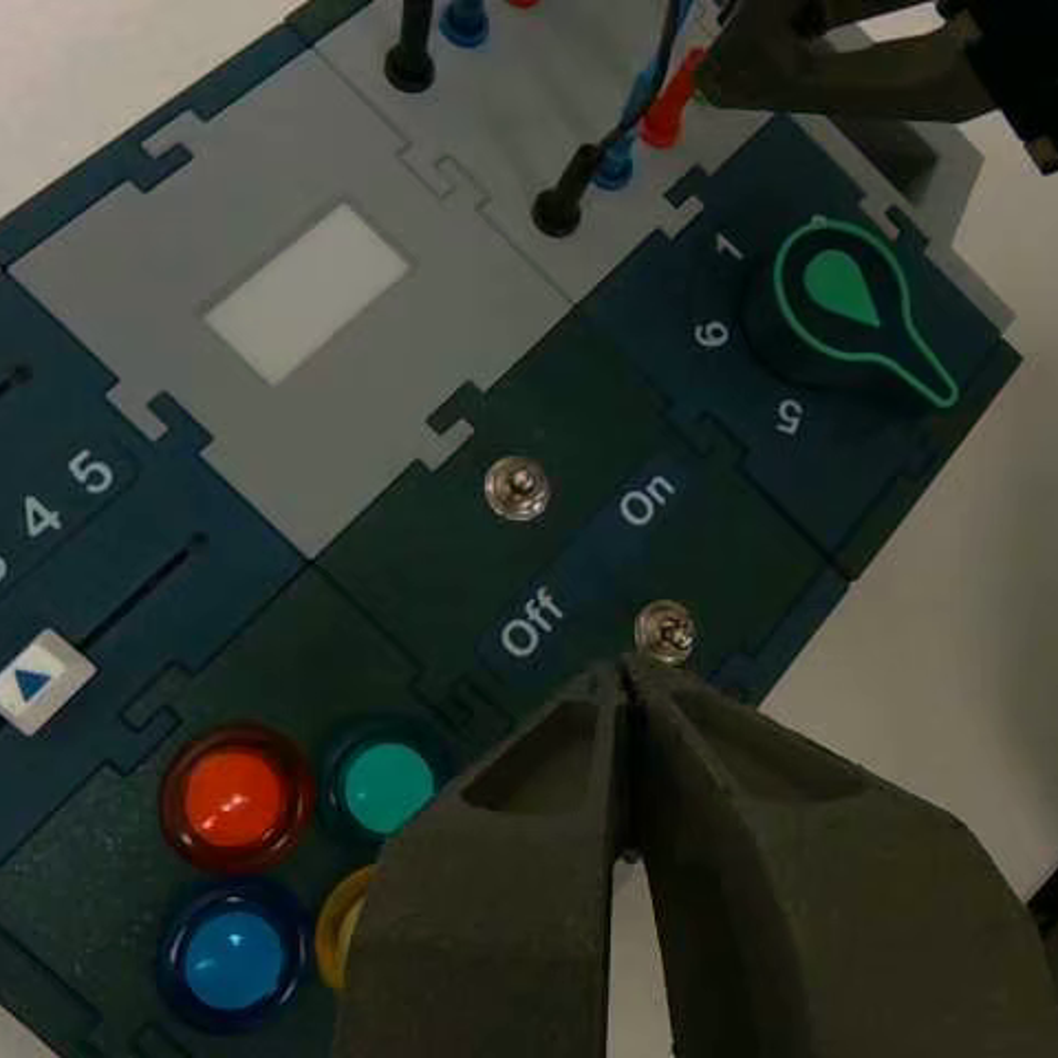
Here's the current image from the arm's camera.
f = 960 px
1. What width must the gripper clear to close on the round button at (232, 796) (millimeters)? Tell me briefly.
The round button at (232, 796) has a width of 32 millimeters.
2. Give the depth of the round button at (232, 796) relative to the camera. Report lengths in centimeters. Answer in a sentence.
The range from the camera to the round button at (232, 796) is 20.8 centimeters.
